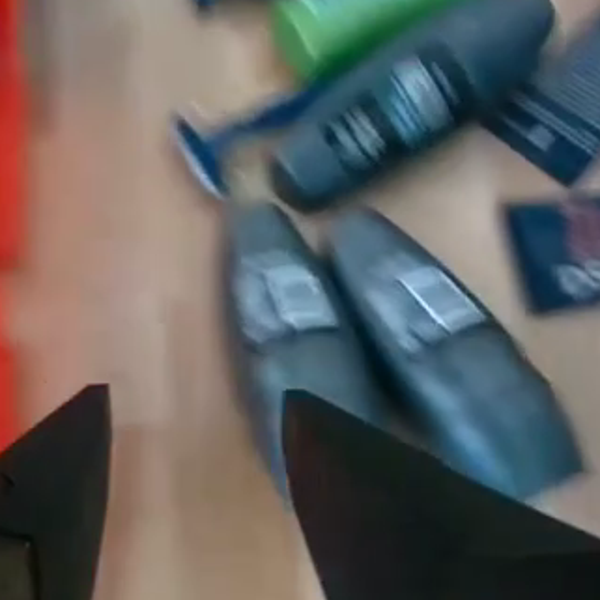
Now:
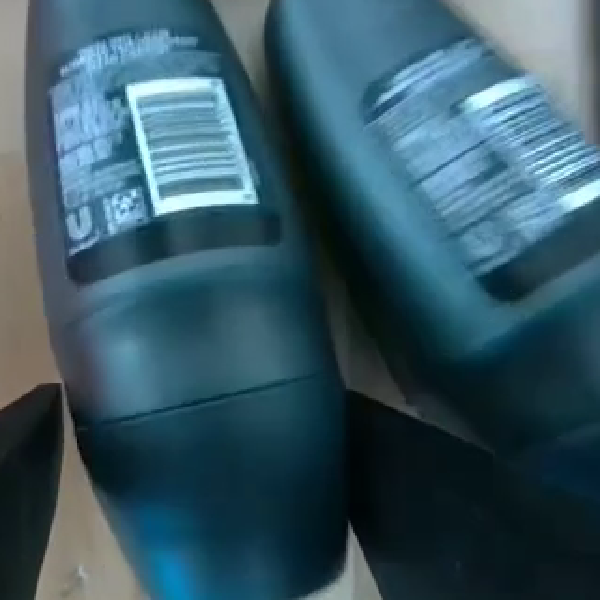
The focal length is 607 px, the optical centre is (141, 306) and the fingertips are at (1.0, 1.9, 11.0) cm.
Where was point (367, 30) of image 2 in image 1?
[368, 244]
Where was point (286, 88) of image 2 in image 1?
[332, 266]
